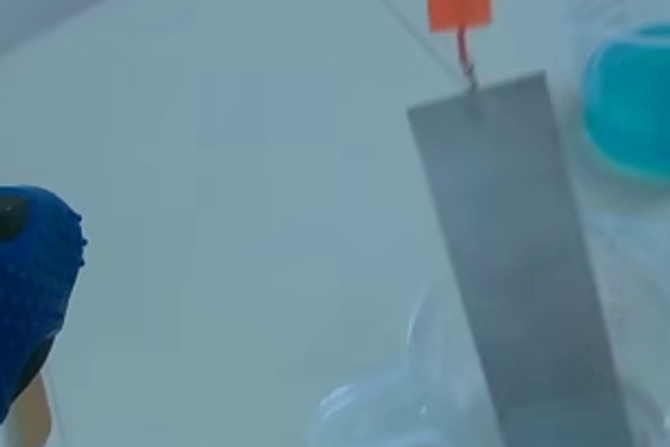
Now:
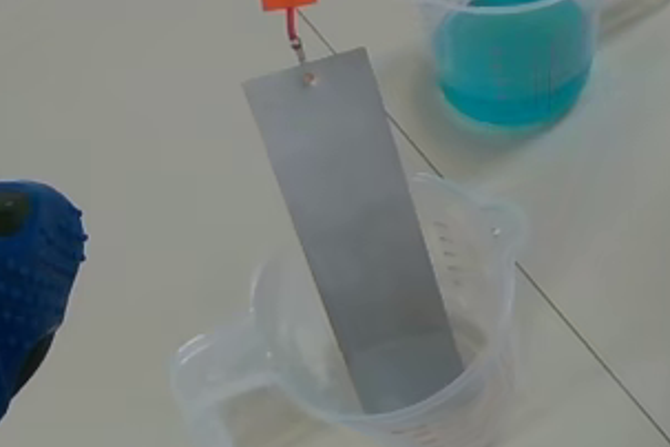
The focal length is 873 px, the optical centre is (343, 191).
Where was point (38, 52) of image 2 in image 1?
[158, 85]
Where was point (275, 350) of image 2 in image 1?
[436, 404]
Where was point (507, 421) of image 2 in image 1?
out of view
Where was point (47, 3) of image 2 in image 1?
[167, 38]
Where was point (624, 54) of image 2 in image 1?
out of view
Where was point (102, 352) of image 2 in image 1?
[223, 398]
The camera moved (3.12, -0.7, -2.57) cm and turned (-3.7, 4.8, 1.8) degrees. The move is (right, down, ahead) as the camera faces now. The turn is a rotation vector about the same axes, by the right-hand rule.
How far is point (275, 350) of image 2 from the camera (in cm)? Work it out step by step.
Same point in image 1: (436, 404)
Lens distortion: small
Corrected for the turn = (436, 404) rotated by (3.7, -4.8, -1.8) degrees = (367, 342)
Shift in x = 367 - 275 = 92 px
Pixels from centre = 367 - 343 = 24 px
Depth = (focal length * move right - pixels from centre * move ahead) / shift = (873 * 3.12 - 24 * (-2.57)) / 92 = (2723.76 - (-61.68)) / 92 = 2785.44 / 92 = 30.3 cm
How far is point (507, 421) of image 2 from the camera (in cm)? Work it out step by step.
Same point in image 1: out of view, so can't triangulate
Depth by eye ≈ 35.3 cm
